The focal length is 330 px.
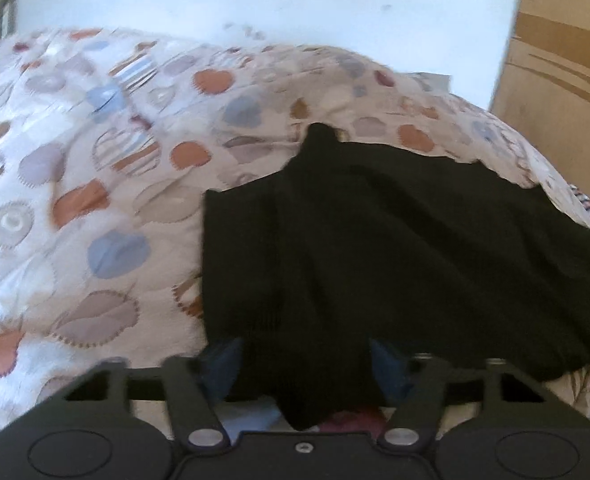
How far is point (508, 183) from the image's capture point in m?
0.397

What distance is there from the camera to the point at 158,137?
1.225 feet

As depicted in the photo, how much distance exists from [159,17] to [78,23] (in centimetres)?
38.8

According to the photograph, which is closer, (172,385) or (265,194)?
(172,385)

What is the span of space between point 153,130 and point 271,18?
1.020 meters

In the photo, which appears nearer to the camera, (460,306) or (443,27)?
(460,306)

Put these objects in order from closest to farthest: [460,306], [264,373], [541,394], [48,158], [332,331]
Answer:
[541,394]
[264,373]
[332,331]
[460,306]
[48,158]

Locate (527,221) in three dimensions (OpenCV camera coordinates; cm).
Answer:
(27.0, -2.6, 32.1)

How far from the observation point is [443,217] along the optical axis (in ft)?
0.936

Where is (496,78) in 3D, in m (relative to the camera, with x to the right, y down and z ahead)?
(0.936, -0.781, 1.228)

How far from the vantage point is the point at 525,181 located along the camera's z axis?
47.9 centimetres

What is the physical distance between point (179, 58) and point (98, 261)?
37.7 cm

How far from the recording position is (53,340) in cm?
15.9

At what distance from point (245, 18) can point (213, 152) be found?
104.8 centimetres

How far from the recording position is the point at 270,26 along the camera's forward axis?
1.114 metres

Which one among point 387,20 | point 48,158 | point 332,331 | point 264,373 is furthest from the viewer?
point 387,20

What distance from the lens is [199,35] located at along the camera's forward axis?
110.6 cm

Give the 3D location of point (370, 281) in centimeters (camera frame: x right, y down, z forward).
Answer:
(5.2, 2.8, 22.5)

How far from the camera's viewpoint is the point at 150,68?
422 millimetres

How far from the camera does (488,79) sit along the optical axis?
1236mm

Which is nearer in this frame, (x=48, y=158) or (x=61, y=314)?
(x=61, y=314)

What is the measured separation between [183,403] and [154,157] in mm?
330

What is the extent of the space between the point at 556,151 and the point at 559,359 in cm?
114.4
